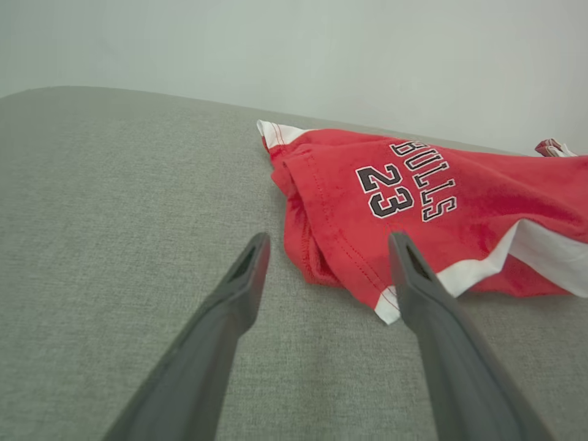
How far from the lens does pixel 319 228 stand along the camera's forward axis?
0.557 feet

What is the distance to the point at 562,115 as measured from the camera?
568 mm

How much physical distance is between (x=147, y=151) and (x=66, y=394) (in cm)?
18.4

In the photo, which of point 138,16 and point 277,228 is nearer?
point 277,228

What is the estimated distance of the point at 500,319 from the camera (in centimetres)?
17.4

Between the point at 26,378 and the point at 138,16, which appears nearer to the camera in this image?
the point at 26,378

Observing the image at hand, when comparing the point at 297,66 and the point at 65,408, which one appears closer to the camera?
the point at 65,408

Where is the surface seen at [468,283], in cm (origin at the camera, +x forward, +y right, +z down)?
(15.1, 9.2, 3.3)

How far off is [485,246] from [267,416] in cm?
14.4

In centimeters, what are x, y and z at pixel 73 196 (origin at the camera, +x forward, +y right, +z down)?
(20.6, -14.5, -1.6)

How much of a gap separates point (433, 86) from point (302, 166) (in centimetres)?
49.5

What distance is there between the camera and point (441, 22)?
47.4 cm

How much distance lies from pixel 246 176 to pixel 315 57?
0.371 meters

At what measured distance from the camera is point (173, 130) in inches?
11.65

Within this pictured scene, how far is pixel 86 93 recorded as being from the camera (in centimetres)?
37.2

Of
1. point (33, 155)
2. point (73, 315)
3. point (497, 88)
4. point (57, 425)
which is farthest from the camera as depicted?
point (497, 88)

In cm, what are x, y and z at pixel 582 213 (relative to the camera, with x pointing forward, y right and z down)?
(15.7, 17.0, -0.4)

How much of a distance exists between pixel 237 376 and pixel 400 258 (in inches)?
3.83

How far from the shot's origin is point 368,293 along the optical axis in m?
0.159

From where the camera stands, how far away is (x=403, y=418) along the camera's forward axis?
132mm

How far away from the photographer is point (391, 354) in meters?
0.151

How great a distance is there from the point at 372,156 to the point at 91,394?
0.184 metres

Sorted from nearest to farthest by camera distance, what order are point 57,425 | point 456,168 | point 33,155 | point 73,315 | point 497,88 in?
point 57,425 < point 73,315 < point 456,168 < point 33,155 < point 497,88
